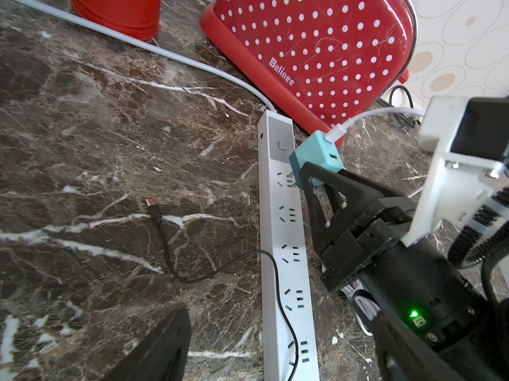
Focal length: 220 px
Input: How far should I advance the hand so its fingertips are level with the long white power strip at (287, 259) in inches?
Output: 4.6
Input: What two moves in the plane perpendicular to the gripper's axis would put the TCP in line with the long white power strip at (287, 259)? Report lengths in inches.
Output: right by 0.3 / down by 2.8
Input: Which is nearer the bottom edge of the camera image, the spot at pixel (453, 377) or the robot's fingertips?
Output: the spot at pixel (453, 377)
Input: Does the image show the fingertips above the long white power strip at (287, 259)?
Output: no
